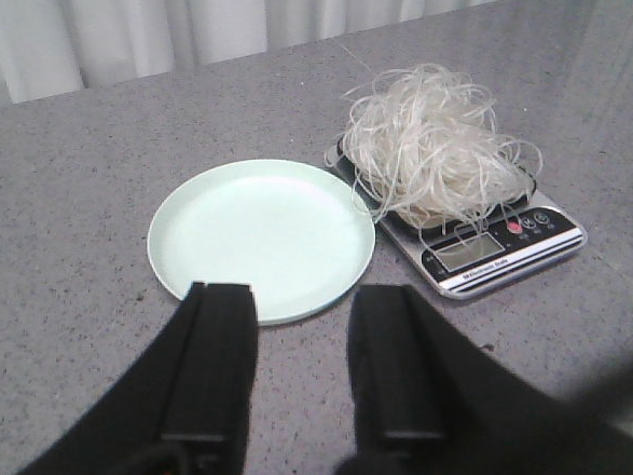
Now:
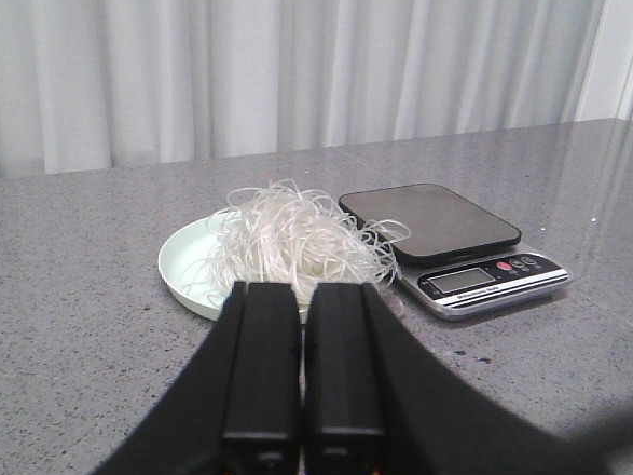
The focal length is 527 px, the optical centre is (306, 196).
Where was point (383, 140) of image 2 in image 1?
[387, 24]
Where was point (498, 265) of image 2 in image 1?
[509, 226]
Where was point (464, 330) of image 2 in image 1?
[468, 308]
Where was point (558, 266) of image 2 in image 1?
[572, 223]
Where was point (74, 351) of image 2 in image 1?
[70, 357]
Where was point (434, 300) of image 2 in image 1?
[438, 283]
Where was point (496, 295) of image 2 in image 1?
[505, 271]
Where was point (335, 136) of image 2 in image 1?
[333, 24]
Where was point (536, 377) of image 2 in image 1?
[539, 368]
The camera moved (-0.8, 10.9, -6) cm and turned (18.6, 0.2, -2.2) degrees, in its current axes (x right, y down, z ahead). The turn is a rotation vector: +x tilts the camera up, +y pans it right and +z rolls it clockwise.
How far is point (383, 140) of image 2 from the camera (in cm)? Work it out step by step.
Same point in image 1: (387, 24)
Lens distortion: small
Corrected for the turn = (387, 24) rotated by (-18.6, -0.2, 2.2) degrees = (384, 204)
Shift in y = 204 - 140 = 64 px
Pixels from centre = 204 - 196 = 8 px
Depth = (focal length · move down - pixels from centre · move ahead) / shift = (527 · 10.9 - 8 · (-6)) / 64 = (5744.3 - (-48)) / 64 = 5792.3 / 64 = 90.5 cm
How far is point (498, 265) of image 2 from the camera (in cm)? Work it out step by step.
Same point in image 1: (509, 226)
Lens distortion: small
Corrected for the turn = (509, 226) rotated by (-18.6, -0.2, 2.2) degrees = (518, 416)
Shift in y = 416 - 265 = 151 px
Pixels from centre = 416 - 196 = 220 px
Depth = (focal length · move down - pixels from centre · move ahead) / shift = (527 · 10.9 - 220 · (-6)) / 151 = (5744.3 - (-1320)) / 151 = 7064.3 / 151 = 46.8 cm
